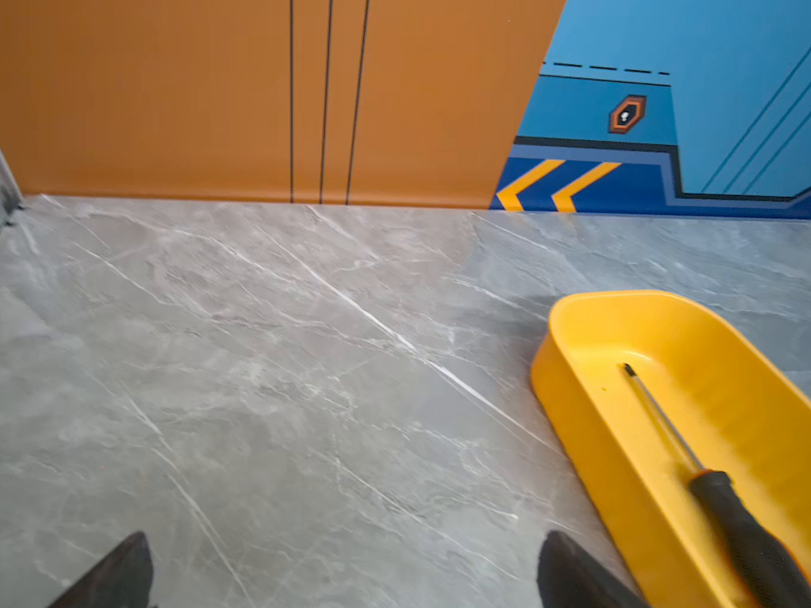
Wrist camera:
The gripper's remaining advance to be level with the black-and-orange screwdriver is 10.1 centimetres.
For a straight-on approach to the black-and-orange screwdriver, shift the end effector 26.7 centimetres to the right and 15.3 centimetres down.
